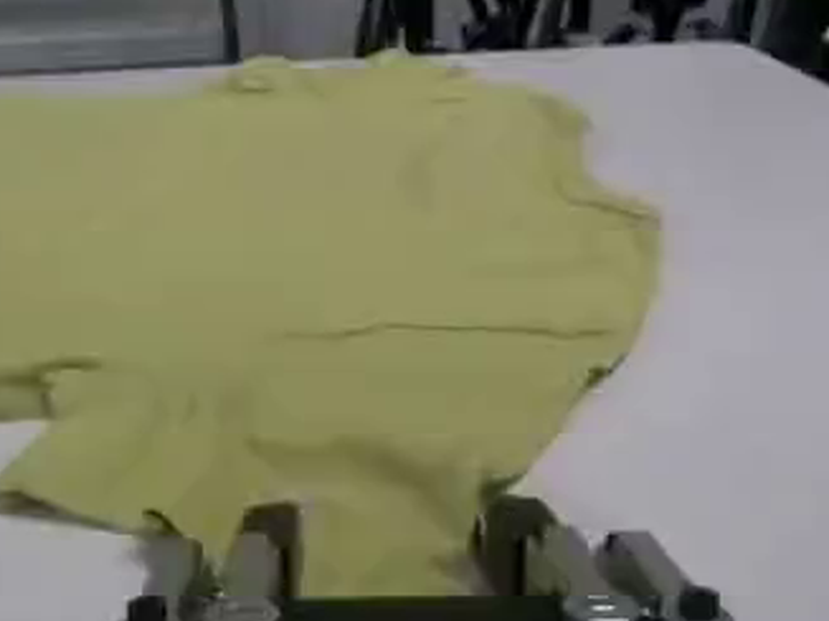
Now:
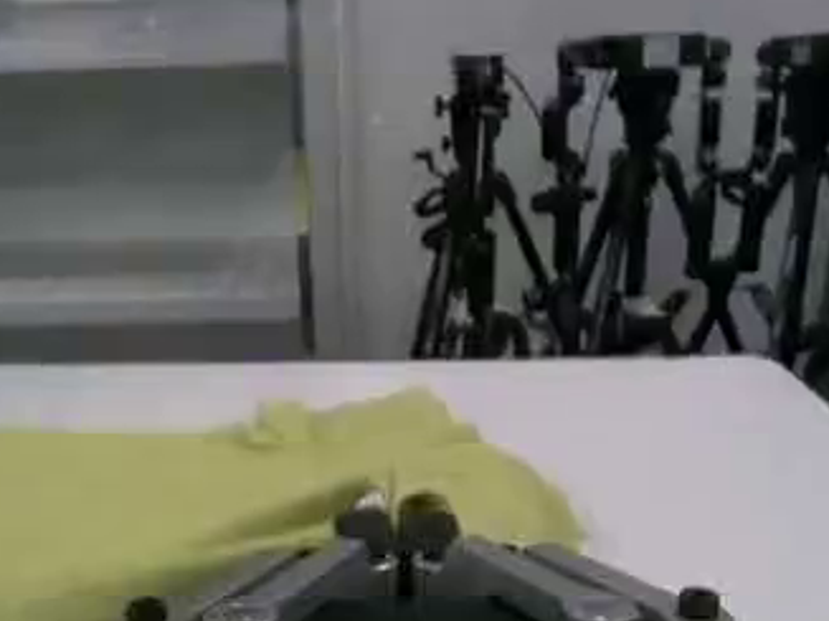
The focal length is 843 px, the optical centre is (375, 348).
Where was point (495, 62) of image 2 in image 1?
out of view
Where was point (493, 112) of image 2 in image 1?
out of view
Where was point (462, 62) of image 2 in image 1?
out of view
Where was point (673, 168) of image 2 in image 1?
out of view
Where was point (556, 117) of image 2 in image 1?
out of view
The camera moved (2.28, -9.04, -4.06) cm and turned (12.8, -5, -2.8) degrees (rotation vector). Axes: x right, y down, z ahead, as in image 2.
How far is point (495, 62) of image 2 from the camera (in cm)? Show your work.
Match in image 1: out of view, so can't triangulate
Estimated depth ≈ 115.8 cm
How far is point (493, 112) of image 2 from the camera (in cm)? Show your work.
Match in image 1: out of view, so can't triangulate
Estimated depth ≈ 116.5 cm
